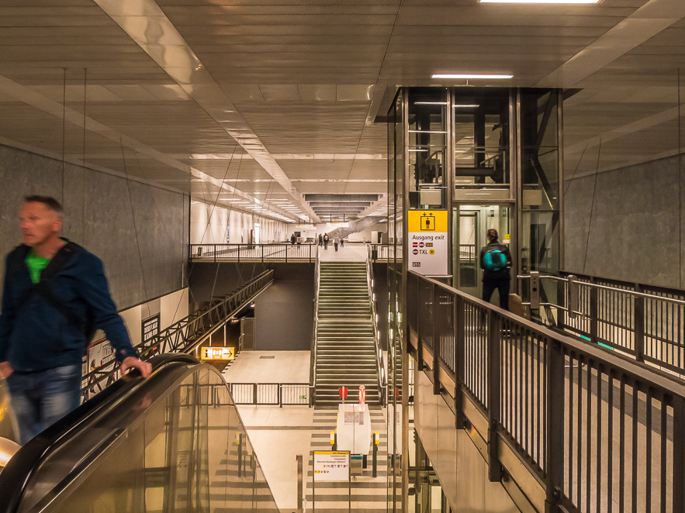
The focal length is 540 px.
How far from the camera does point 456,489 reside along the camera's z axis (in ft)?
15.5

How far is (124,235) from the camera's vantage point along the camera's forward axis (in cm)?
1642

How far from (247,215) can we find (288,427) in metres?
27.3

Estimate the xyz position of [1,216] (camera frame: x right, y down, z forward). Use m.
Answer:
(-6.59, -0.77, 10.45)

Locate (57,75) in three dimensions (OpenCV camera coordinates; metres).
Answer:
(-3.59, -2.27, 6.83)

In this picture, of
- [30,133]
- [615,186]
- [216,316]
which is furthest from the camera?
[216,316]

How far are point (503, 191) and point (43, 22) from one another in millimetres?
6055

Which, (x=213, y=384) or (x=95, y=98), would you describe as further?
(x=95, y=98)

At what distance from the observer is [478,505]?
398 centimetres

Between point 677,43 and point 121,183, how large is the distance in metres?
14.7

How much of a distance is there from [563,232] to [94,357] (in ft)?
44.3

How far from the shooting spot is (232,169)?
1574cm

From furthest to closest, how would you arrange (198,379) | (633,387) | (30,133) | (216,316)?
(216,316) > (30,133) > (198,379) > (633,387)

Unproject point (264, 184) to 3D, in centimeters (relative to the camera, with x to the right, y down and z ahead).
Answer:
(-297, -274, 2049)

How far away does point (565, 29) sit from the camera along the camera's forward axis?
5351 mm

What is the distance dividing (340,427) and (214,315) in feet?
21.8

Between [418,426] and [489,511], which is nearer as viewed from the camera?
[489,511]

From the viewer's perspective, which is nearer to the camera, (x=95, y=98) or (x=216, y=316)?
(x=95, y=98)

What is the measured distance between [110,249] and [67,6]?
1146 centimetres

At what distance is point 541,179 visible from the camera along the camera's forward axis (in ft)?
26.0

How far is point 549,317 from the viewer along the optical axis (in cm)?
787

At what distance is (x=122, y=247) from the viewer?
642 inches

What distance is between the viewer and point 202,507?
3280 mm
